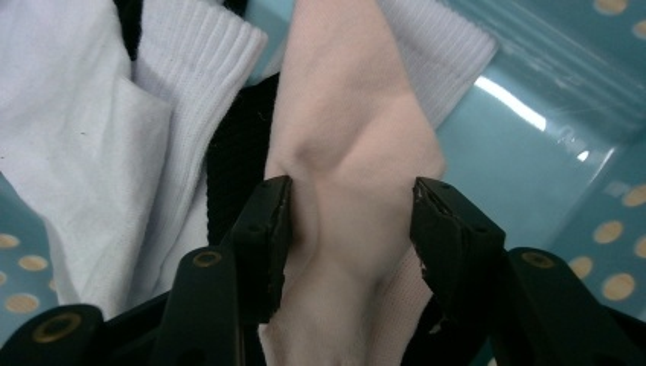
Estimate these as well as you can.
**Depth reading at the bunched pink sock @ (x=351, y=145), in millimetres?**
It's about 95 mm away.

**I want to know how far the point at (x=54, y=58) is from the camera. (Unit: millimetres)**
The depth is 133 mm.

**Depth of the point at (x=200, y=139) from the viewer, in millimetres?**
It's roughly 110 mm from the lens.

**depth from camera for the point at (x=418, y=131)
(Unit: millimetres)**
The point at (x=418, y=131) sits about 96 mm away.

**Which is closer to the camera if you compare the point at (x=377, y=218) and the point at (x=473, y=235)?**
The nearer one is the point at (x=473, y=235).

